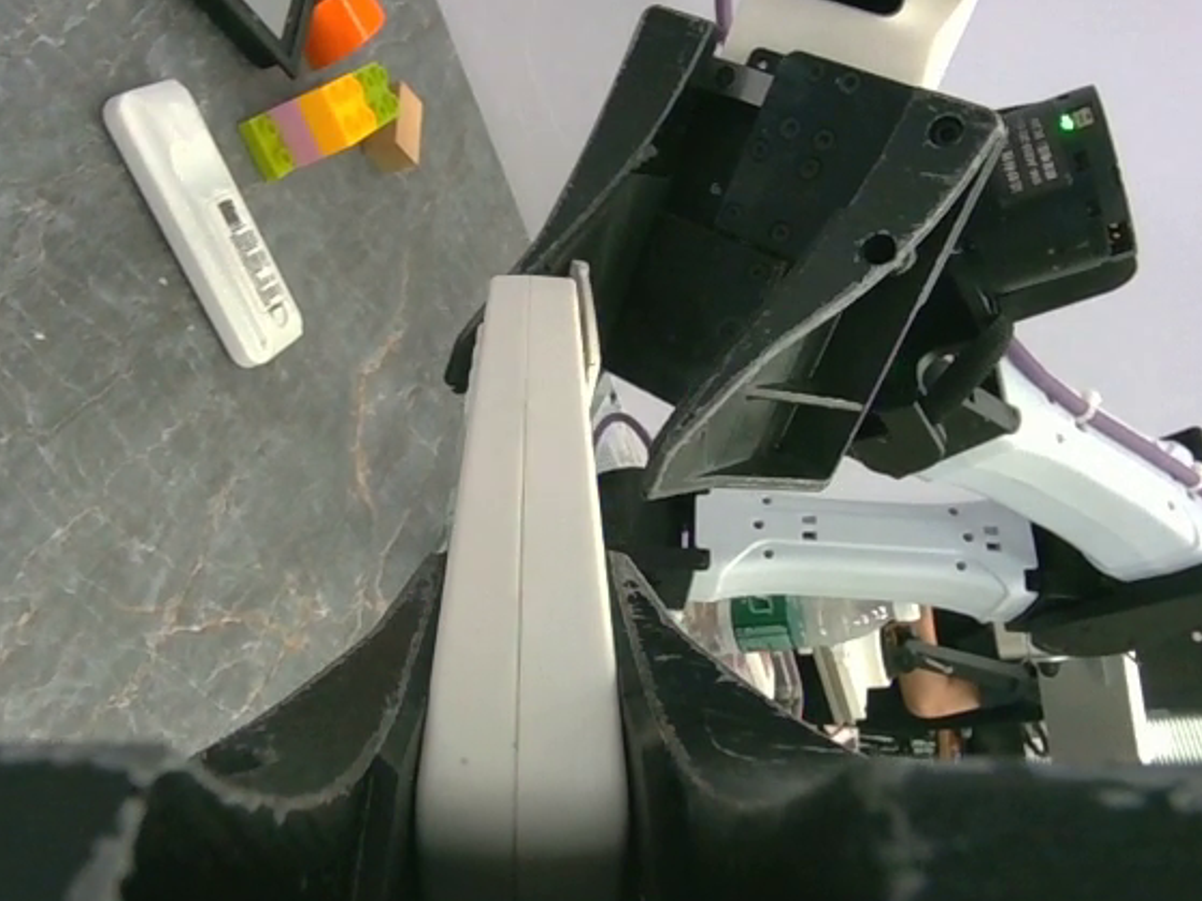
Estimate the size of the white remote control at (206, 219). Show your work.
Real span ≈ 13.0 cm
Edges: (138, 89), (277, 353)
Span in the image = √((277 - 138)² + (353 - 89)²) = 298 px
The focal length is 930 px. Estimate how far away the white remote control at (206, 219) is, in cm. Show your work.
Depth = focal length · real span / span in the image = 930 · 13.0 / 298 = 40.6 cm
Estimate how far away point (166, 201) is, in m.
0.410
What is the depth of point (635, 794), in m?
0.084
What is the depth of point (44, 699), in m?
0.337
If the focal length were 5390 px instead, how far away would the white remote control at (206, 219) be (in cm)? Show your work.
Depth = focal length · real span / span in the image = 5390 · 13.0 / 298 = 235.1 cm
